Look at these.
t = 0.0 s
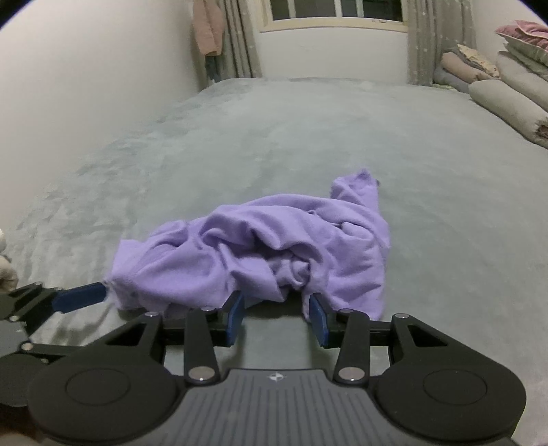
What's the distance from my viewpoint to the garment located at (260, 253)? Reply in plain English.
Along the camera's viewing axis, the garment located at (260, 253) is 15.2 cm out.
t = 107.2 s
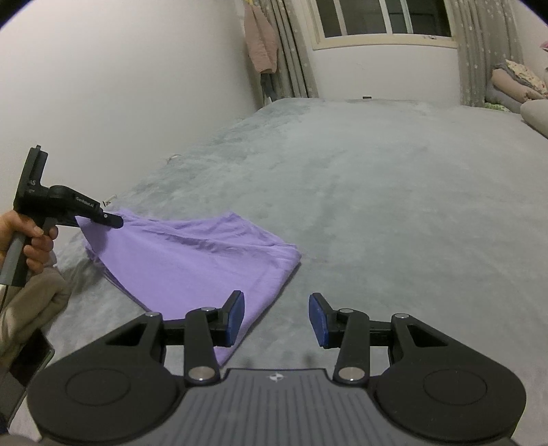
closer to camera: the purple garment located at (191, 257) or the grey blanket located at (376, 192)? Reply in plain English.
When the purple garment located at (191, 257) and the grey blanket located at (376, 192) are compared by distance to the camera, the closer is the purple garment.
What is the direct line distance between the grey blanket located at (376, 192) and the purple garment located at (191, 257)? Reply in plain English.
The Euclidean distance from the grey blanket located at (376, 192) to the purple garment located at (191, 257) measures 29.4 cm.
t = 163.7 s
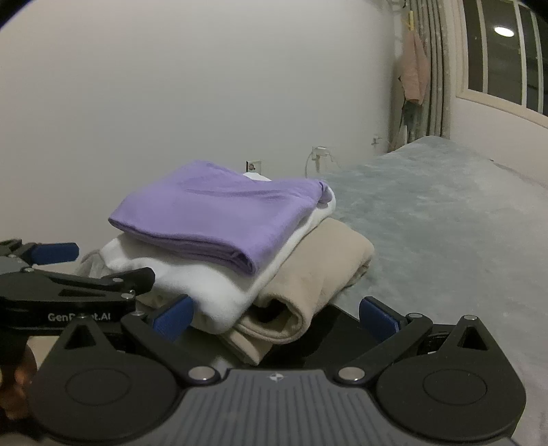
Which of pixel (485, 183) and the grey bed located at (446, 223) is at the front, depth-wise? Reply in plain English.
Of pixel (485, 183) and the grey bed located at (446, 223), the shallower in depth is the grey bed located at (446, 223).
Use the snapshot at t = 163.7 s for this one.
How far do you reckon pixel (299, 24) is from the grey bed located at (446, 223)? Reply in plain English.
Measured in 3D, the distance from pixel (299, 24) to the grey bed located at (446, 223) is 138.1 cm.
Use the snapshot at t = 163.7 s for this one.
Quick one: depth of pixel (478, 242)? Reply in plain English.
The range from the camera to pixel (478, 242) is 40.6 cm.
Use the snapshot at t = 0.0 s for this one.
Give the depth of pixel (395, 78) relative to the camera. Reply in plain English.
Looking through the camera, pixel (395, 78) is about 181.3 cm away.
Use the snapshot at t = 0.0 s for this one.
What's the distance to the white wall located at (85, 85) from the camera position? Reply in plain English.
Measured from the camera, the white wall located at (85, 85) is 92.2 cm away.
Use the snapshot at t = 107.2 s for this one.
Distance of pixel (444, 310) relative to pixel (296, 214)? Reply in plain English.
Measured in 3D, the distance from pixel (296, 214) to pixel (444, 310) is 24.1 cm.
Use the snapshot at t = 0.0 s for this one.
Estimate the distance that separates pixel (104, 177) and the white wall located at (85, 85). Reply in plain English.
distance from pixel (104, 177) to the white wall located at (85, 85) is roughly 111.5 cm
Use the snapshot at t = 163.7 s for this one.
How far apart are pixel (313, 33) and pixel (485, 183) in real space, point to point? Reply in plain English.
Taking depth into account, pixel (313, 33) and pixel (485, 183) are 128.6 cm apart.
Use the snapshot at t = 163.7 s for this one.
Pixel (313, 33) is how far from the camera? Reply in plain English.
Pixel (313, 33) is at a depth of 117.1 cm.
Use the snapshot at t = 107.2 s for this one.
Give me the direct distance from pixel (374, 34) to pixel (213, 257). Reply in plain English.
The actual distance between pixel (374, 34) and pixel (213, 257) is close to 250.3 cm.
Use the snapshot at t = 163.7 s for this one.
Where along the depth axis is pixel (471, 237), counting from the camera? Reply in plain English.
The distance between the lens and pixel (471, 237) is 42.5 cm.
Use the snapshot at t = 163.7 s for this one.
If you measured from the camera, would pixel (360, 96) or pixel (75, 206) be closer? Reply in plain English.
Between pixel (360, 96) and pixel (75, 206), the one more in the foreground is pixel (75, 206).
